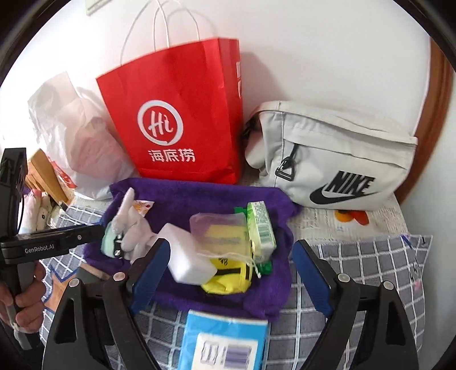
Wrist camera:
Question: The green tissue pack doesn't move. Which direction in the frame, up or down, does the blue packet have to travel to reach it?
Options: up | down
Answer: up

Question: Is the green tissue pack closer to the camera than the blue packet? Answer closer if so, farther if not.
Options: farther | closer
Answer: farther

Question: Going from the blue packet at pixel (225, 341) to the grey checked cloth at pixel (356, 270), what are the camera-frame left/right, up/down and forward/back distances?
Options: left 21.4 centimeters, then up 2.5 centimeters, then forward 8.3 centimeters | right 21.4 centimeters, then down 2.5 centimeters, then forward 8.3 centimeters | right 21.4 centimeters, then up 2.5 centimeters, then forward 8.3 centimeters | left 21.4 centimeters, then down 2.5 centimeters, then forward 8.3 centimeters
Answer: right 21.4 centimeters, then up 2.5 centimeters, then forward 8.3 centimeters

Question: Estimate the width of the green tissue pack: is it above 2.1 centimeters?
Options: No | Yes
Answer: Yes

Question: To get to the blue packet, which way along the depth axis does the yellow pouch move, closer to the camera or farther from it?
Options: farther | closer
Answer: closer

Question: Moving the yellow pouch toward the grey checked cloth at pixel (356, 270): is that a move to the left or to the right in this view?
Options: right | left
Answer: right

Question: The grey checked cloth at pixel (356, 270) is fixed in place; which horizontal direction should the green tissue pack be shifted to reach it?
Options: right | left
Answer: right

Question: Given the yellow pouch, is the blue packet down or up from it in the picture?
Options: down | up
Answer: down

